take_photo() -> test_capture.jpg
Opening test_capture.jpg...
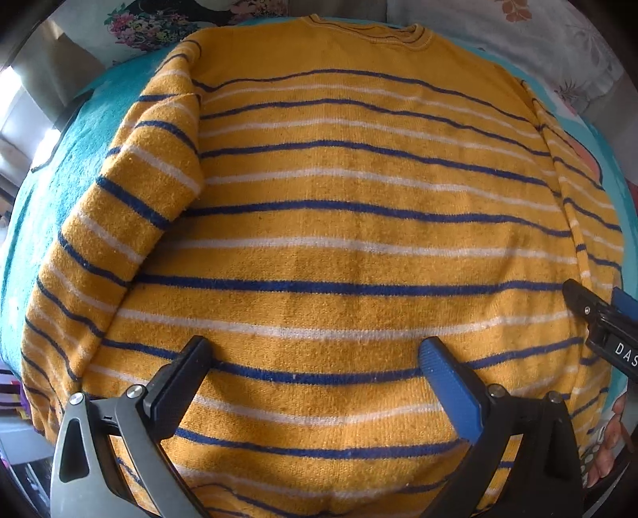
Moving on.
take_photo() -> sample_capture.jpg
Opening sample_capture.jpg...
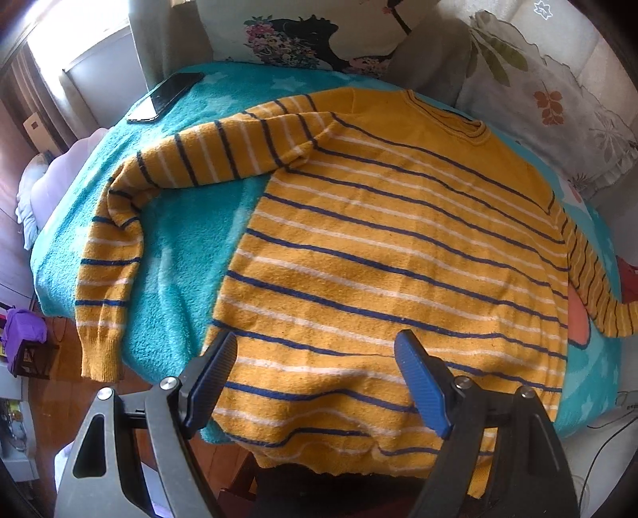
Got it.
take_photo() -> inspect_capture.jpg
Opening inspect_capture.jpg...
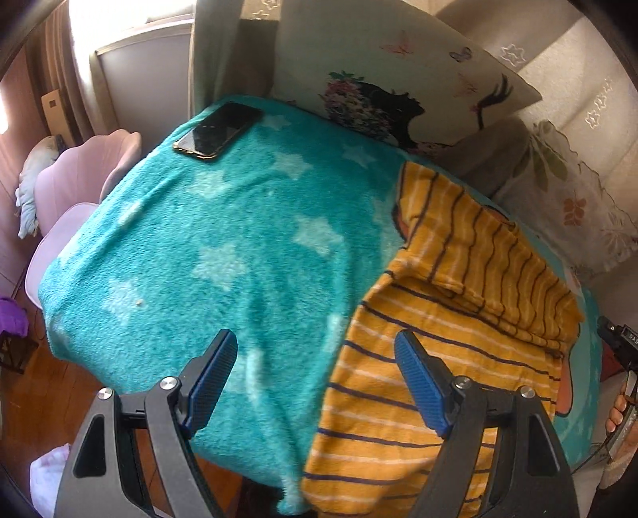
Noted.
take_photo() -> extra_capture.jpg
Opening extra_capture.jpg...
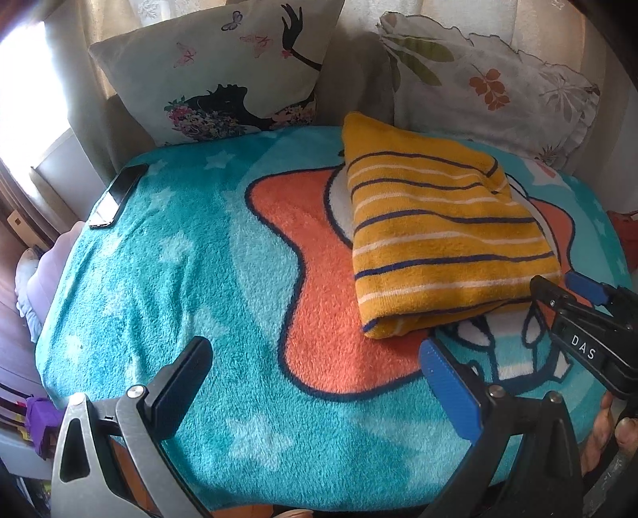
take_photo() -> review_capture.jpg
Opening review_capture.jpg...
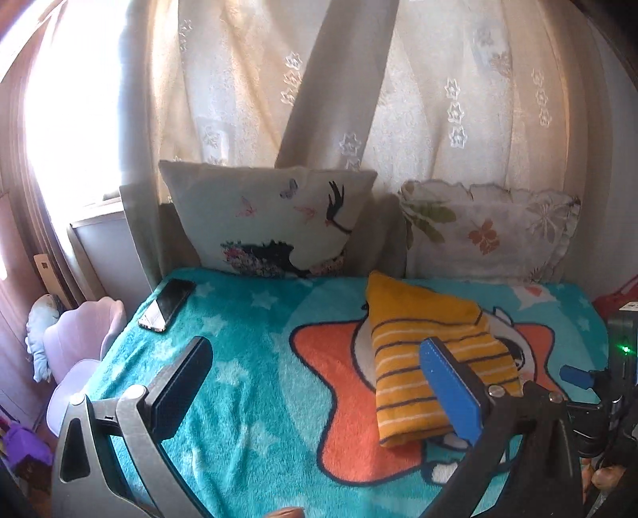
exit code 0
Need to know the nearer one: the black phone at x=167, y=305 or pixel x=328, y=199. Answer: pixel x=328, y=199
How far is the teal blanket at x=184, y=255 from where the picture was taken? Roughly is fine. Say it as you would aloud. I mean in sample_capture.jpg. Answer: twenty centimetres
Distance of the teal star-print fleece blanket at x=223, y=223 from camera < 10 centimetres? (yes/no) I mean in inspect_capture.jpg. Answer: no
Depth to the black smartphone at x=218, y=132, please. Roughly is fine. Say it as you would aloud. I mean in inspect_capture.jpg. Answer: thirty-one centimetres
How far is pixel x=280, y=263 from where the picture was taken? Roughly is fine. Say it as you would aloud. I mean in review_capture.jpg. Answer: forty-seven centimetres
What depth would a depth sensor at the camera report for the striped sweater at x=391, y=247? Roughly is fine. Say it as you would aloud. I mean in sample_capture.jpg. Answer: twenty centimetres
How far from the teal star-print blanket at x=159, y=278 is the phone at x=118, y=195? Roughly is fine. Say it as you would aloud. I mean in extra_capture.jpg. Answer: twenty-five centimetres
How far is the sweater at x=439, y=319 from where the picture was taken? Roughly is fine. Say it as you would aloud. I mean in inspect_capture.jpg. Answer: twenty-four centimetres
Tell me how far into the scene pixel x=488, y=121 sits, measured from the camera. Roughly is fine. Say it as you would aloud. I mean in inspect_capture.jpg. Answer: twenty-five centimetres
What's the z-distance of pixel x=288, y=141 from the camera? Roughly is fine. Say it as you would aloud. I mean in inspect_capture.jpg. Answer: thirty-three centimetres
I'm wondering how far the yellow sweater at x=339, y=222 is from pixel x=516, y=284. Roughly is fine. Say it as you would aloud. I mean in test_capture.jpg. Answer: eleven centimetres
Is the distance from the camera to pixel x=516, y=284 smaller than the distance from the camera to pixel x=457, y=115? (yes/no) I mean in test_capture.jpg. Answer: yes
